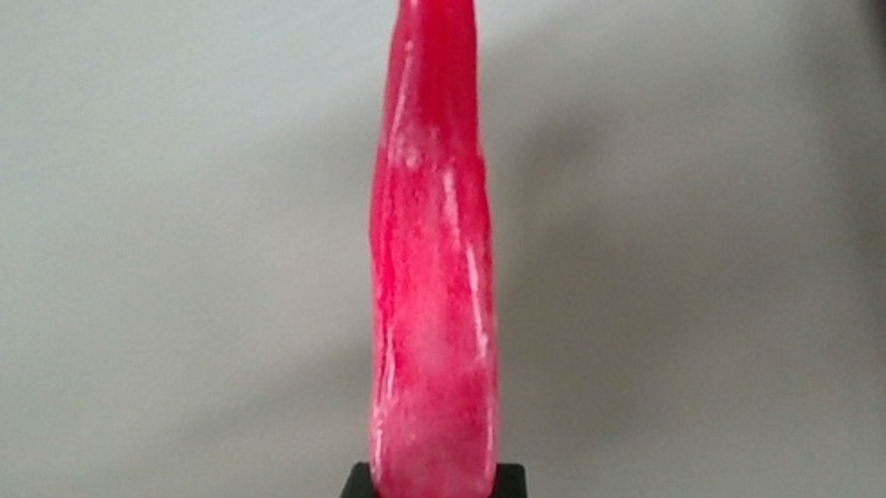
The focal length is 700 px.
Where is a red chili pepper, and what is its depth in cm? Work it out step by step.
Position in the image: (435, 354)
Edges: (373, 280), (490, 281)
Apparent span = √((490 − 373)² + (281 − 280)²) = 117 px
True span ≈ 2.2 cm
Distance = focal length × true span ÷ apparent span = 700 × 2.2 ÷ 117 = 13.2 cm
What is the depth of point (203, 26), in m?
0.220
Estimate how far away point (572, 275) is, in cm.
24.4
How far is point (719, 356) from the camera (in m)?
0.253
